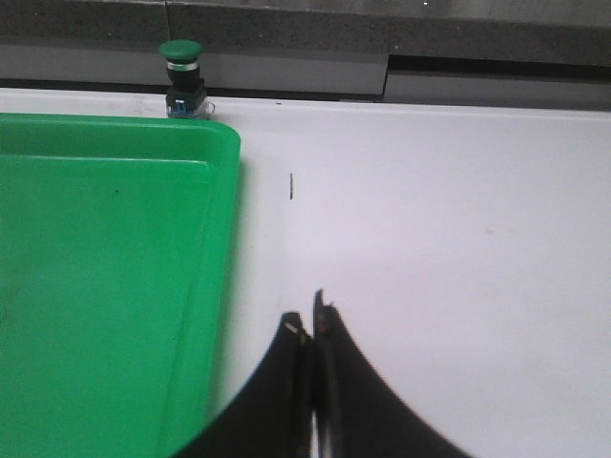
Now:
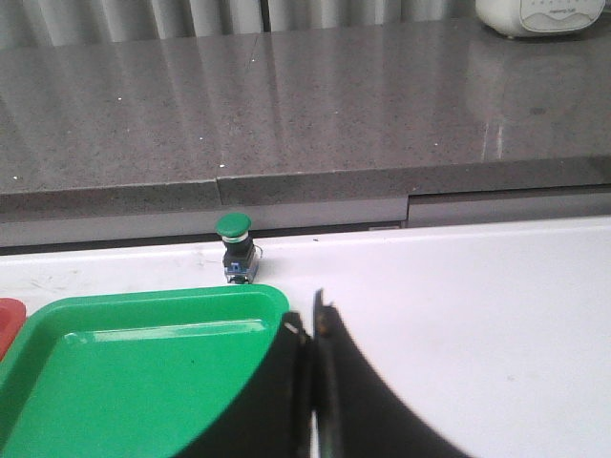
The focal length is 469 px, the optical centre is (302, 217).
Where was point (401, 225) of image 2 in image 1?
[376, 100]
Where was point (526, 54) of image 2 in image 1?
out of view
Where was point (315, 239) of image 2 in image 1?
[278, 102]
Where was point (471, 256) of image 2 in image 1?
[451, 129]
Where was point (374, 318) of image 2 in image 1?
[339, 171]
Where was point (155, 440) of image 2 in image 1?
[54, 257]
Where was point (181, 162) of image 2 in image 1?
out of view
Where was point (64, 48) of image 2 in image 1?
out of view
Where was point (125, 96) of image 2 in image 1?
out of view
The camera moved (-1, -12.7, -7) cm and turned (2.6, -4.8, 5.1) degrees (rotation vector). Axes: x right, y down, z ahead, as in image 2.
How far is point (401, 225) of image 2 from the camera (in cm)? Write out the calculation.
Match in image 1: (376, 100)
Lens distortion: small
With the camera's turn undone = (376, 100) rotated by (-2.6, 4.8, -5.1) degrees = (406, 113)
Disparity in y = 113 - 225 = -112 px
Pixels from centre = 113 - 217 = -104 px
Depth = (focal length * move down - pixels from centre * move ahead) / disparity = (469 * (-12.7) - (-104) * (-7)) / (-112) = (-5956.3 - 728) / (-112) = -6684.3 / (-112) = 59.7 cm
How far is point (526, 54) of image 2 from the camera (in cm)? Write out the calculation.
Match in image 1: out of view, so can't triangulate
Depth ≈ 80.4 cm
